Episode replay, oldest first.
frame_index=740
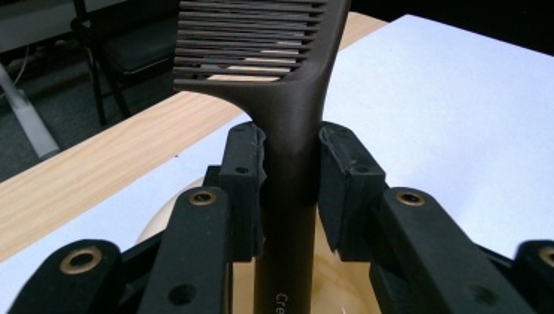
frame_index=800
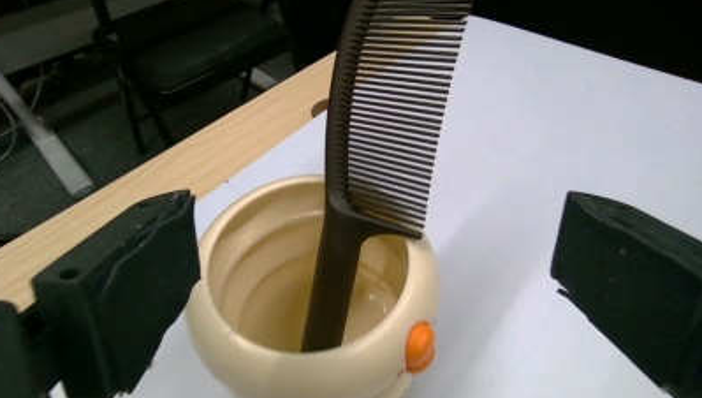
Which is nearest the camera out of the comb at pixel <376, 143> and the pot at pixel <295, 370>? pot
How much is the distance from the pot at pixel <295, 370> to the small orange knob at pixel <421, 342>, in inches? 1.7
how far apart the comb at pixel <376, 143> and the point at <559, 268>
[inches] 3.0
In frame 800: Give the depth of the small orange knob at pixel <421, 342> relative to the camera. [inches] 5.2
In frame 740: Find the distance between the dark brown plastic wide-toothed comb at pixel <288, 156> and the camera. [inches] 4.0
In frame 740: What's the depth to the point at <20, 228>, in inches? 9.3
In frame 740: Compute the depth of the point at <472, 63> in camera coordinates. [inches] 14.7
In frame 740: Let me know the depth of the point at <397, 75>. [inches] 13.8
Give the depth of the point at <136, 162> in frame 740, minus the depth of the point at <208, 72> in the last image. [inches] -24.1
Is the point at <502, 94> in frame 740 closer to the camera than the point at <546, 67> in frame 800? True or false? true
